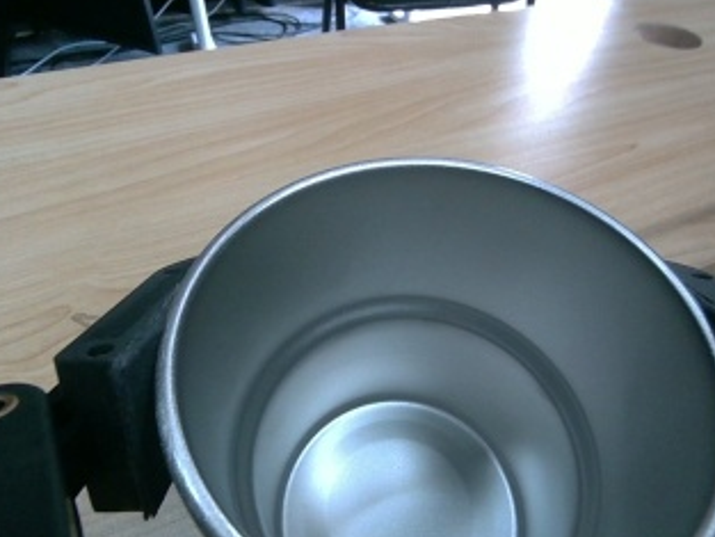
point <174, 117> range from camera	270 mm
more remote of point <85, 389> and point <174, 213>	Point <174, 213>
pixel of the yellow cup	Yellow cup not visible
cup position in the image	<446, 371>
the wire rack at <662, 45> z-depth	No wire rack visible
